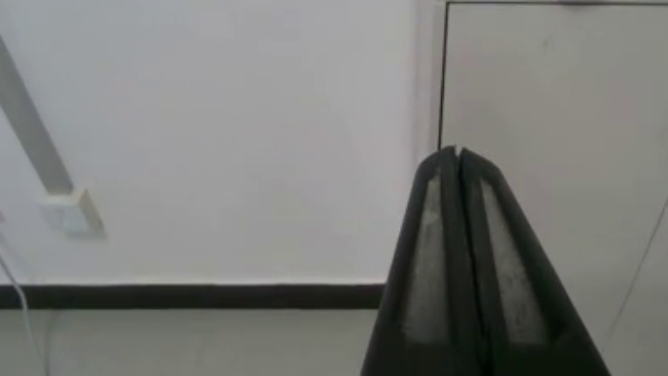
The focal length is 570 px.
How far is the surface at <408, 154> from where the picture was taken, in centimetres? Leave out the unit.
80
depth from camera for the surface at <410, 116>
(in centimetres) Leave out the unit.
77
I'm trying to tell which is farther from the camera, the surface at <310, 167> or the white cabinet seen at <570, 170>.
surface at <310, 167>
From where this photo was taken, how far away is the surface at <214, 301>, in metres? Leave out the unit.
1.03
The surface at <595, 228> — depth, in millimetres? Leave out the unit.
541
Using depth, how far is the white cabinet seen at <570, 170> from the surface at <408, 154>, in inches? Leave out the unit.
13
